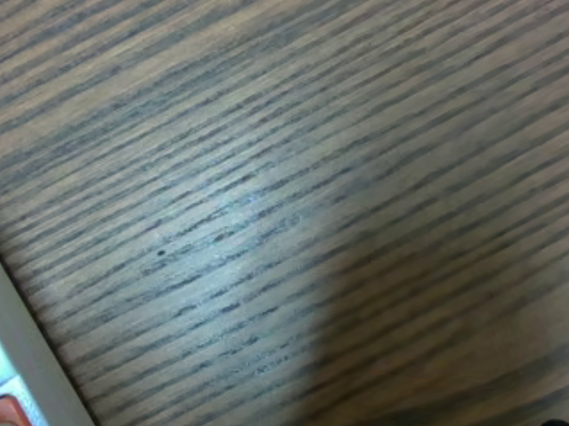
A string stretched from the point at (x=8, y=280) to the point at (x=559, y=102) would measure 12.1 centimetres.
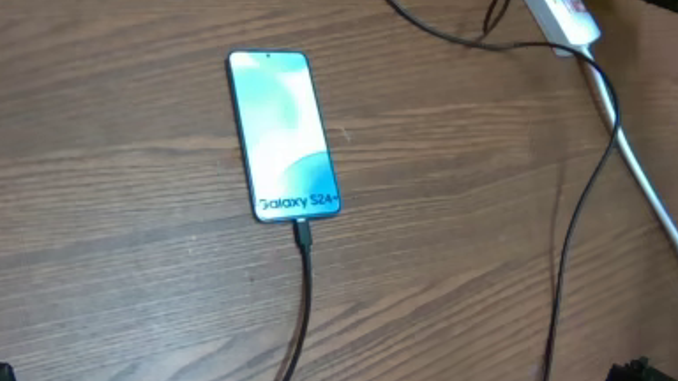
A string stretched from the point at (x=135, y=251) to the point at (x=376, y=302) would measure 19.5 centimetres.
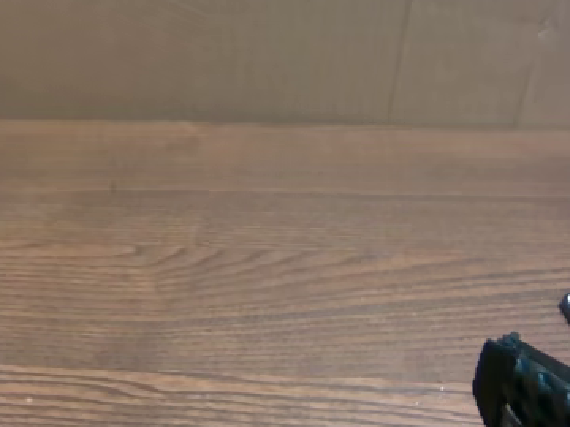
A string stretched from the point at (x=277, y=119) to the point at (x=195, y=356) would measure 37.9 centimetres.
